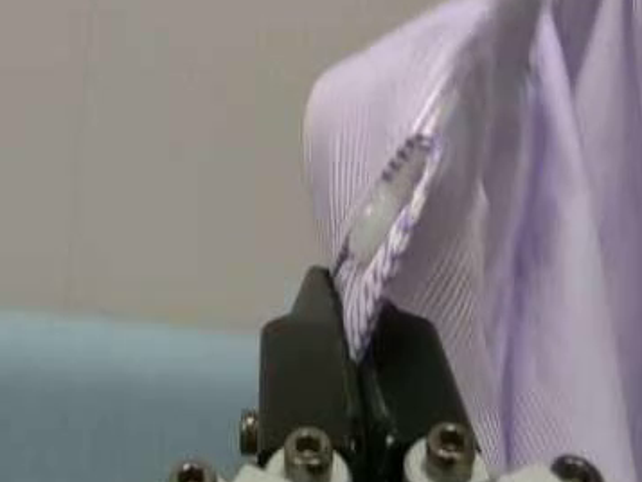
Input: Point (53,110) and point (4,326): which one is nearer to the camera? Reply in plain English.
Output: From the camera's viewpoint, the closer of point (53,110) and point (4,326) is point (4,326).
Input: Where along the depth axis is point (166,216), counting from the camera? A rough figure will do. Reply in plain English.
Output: Along the camera's viewing axis, point (166,216) is 58 centimetres out.
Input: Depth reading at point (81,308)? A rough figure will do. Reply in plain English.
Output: The distance between the camera and point (81,308) comes out to 54 centimetres.
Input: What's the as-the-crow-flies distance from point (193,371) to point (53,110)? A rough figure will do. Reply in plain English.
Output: distance from point (193,371) to point (53,110) is roughly 23 centimetres
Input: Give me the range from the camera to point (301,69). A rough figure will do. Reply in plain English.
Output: The camera is separated from point (301,69) by 65 centimetres.
